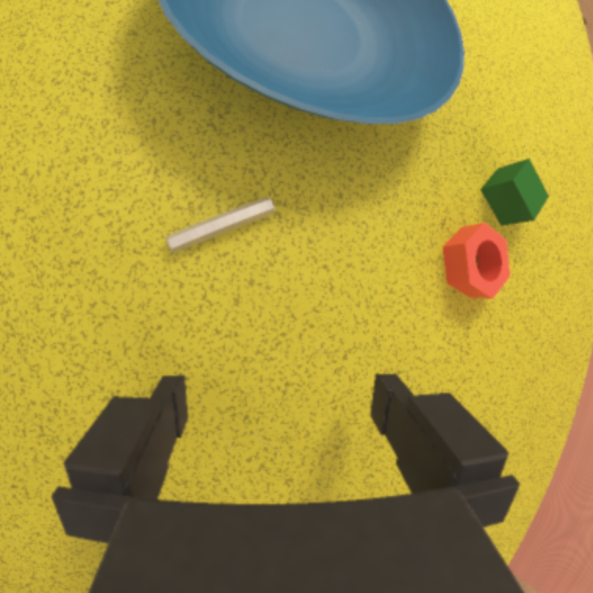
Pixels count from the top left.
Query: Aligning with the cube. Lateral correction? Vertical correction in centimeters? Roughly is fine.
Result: right by 15 and up by 10
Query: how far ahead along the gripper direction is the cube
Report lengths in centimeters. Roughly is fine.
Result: 5
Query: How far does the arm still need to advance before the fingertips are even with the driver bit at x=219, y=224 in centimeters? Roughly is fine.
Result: 2
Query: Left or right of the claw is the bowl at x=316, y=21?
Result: right
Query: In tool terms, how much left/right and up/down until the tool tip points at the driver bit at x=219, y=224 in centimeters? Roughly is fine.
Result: left by 3 and up by 7
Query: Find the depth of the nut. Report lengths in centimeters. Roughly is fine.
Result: 20
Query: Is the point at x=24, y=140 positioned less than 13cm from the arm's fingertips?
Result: no
